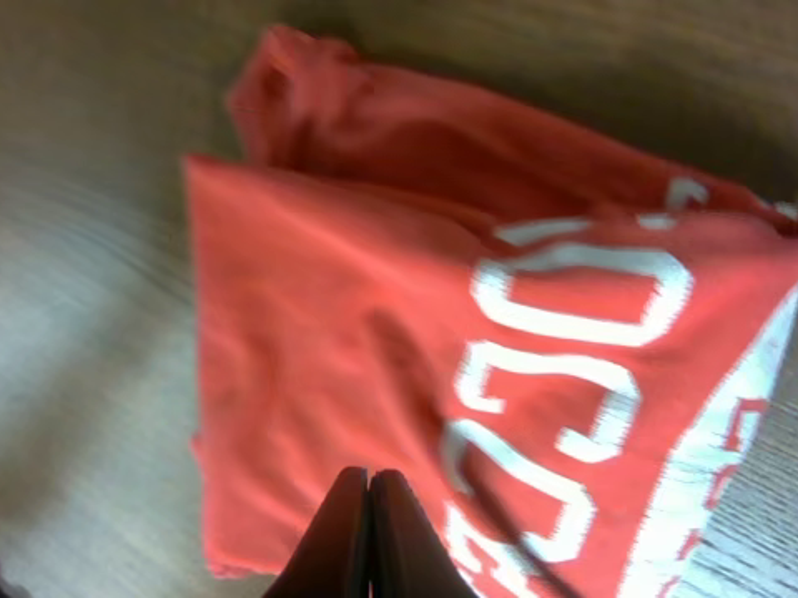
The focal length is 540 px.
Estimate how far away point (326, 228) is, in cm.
19.1
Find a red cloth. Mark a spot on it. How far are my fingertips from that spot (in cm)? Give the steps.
Where the fingertips would meet: pixel (368, 495), depth ≈ 9.5 cm
Red cloth: pixel (497, 293), depth ≈ 15.9 cm
Forward = object depth - fingertip depth = 15.9 - 9.5 = 6.4 cm
Right of the fingertips ≈ 3.8 cm
Down from the fingertips ≈ -3.6 cm
Distance = sqrt(forward^2 + right^2 + down^2) = sqrt(6.4^2 + 3.8^2 + (-3.6)^2) = 8.3 cm
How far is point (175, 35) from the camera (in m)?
0.255
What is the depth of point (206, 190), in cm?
22.2
